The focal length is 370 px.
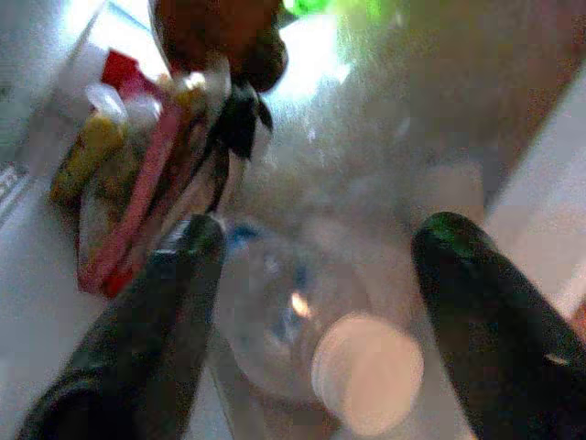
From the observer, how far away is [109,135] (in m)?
0.331

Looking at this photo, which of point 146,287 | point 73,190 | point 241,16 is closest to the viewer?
point 146,287

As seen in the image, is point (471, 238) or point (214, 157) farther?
point (214, 157)

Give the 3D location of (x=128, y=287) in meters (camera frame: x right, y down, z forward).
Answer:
(-0.031, 0.013, 0.068)

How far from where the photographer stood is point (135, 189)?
0.300 m

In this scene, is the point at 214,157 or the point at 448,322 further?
the point at 214,157

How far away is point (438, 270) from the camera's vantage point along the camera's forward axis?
86mm

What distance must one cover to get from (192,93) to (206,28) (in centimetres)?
5.2

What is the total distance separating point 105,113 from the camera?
1.066 ft

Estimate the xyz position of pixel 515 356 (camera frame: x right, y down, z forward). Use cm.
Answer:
(3.6, 2.3, 6.1)

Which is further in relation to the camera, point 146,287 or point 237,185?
point 237,185

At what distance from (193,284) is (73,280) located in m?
0.290

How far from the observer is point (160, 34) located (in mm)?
303

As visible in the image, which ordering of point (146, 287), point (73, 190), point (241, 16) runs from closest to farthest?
1. point (146, 287)
2. point (241, 16)
3. point (73, 190)

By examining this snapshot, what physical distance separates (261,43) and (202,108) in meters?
0.077

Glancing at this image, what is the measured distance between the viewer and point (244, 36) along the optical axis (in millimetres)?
300

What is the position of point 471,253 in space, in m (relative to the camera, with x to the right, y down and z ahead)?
(0.036, 0.007, 0.077)

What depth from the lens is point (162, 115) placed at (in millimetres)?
307

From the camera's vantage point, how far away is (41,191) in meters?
0.397

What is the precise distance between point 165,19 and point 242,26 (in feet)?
0.199

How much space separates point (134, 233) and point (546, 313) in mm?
295

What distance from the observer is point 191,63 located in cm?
31.4
